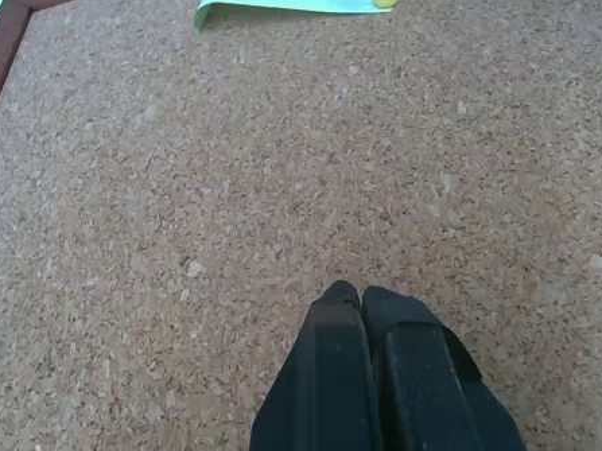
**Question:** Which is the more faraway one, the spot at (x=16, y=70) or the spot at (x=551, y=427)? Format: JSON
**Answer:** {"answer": "spot at (x=16, y=70)"}

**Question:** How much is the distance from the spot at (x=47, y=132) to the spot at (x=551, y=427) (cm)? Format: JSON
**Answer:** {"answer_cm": 16.7}

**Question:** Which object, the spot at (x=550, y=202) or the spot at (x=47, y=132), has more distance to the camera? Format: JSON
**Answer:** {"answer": "spot at (x=47, y=132)"}

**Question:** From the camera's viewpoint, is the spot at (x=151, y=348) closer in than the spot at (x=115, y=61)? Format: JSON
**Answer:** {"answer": true}

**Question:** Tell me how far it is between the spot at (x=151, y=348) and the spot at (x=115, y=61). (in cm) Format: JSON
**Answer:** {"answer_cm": 12.2}

